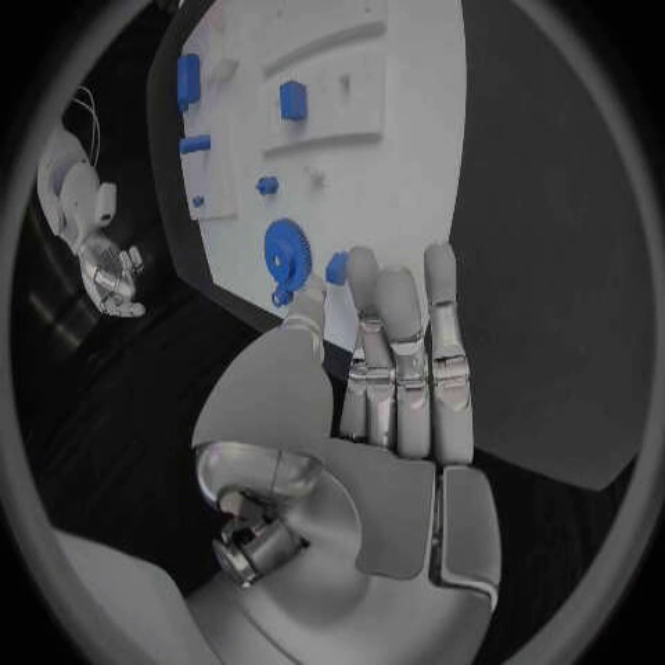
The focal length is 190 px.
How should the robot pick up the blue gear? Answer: Grip it gently by its outer edge and lift it without knocking the nearby parts.
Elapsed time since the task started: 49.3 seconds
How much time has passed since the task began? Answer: 49.3 seconds have passed since the task began.
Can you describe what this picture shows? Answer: A robot hand reaches over a pale work surface holding several blue parts and white fixtures, with another robotic hand visible off to the left.
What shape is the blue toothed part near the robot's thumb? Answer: Round, like a disc
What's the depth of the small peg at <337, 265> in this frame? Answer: About 14.1 centimetres
